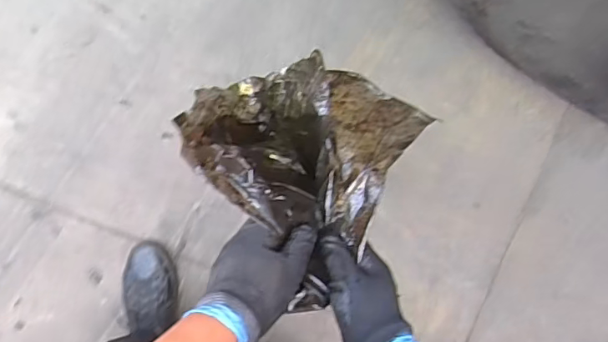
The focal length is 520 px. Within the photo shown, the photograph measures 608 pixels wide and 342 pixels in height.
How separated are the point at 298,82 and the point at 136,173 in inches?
19.53

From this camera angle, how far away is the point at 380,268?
1.592 feet

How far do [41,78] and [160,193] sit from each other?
296mm

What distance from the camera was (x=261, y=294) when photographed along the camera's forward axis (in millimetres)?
412

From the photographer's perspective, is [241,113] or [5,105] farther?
[5,105]

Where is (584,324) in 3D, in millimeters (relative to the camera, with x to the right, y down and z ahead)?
(562, 309, 1050)

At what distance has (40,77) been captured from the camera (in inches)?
37.26

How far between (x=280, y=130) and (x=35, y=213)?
0.56 meters

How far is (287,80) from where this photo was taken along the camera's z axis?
60.1 cm

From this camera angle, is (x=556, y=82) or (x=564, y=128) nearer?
(x=556, y=82)

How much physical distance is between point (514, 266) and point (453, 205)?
6.89 inches

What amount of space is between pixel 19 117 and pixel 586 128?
1068 mm

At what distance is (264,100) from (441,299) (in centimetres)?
60.3

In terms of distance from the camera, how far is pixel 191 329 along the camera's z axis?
370mm

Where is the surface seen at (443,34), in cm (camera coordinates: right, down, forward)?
(26.4, -25.9, 99.5)

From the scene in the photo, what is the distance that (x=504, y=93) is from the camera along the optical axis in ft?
3.29

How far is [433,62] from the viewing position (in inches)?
39.23

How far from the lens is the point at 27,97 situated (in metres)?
0.95

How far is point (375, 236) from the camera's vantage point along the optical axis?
999 mm

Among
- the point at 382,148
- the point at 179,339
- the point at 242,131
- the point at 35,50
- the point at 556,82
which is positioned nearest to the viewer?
the point at 179,339

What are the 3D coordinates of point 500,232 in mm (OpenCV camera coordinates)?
(389, 121, 1037)

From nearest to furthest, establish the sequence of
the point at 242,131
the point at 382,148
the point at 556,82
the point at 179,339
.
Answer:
the point at 179,339
the point at 382,148
the point at 242,131
the point at 556,82

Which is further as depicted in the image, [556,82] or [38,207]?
[38,207]
